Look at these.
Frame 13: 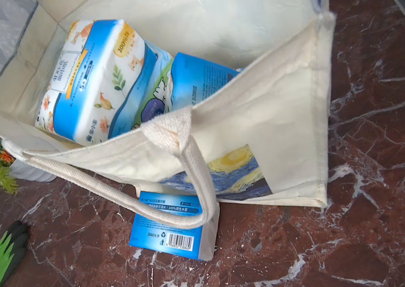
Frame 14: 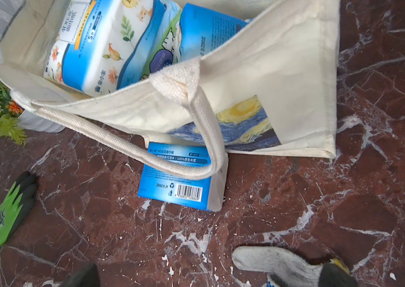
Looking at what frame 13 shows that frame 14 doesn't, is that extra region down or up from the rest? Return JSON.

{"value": "up"}

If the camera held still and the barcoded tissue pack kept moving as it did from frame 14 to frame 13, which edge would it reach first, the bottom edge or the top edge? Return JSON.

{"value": "the bottom edge"}

